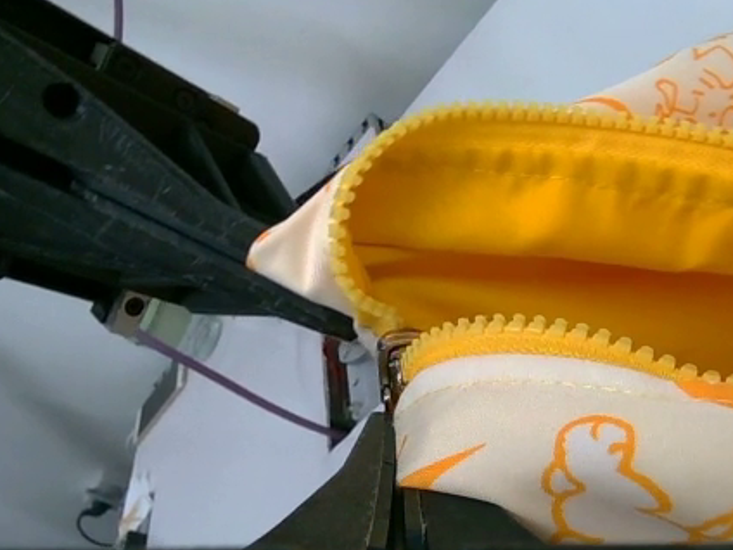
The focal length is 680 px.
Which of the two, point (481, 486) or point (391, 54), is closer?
point (481, 486)

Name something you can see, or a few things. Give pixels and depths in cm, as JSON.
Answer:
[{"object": "hem", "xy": [676, 445], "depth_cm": 8.7}]

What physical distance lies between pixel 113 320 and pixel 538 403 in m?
0.157

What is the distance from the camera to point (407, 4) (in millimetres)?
805

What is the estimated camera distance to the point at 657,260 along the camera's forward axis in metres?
0.154

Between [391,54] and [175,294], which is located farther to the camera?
[391,54]

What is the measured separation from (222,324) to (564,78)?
1.974 feet

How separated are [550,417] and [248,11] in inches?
31.07

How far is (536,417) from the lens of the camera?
0.095 meters

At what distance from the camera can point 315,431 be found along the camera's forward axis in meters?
0.609

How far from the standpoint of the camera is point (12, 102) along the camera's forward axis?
15.5cm

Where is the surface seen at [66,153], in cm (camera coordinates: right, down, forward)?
(-6.6, -2.7, 15.8)

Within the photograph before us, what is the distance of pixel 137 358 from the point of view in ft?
3.544

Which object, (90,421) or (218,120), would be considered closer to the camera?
(218,120)

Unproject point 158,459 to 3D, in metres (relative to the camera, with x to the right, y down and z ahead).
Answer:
(-0.287, 0.255, 0.940)

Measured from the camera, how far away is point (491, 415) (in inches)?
3.89

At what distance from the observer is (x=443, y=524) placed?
0.083m

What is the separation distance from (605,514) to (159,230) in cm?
11.5
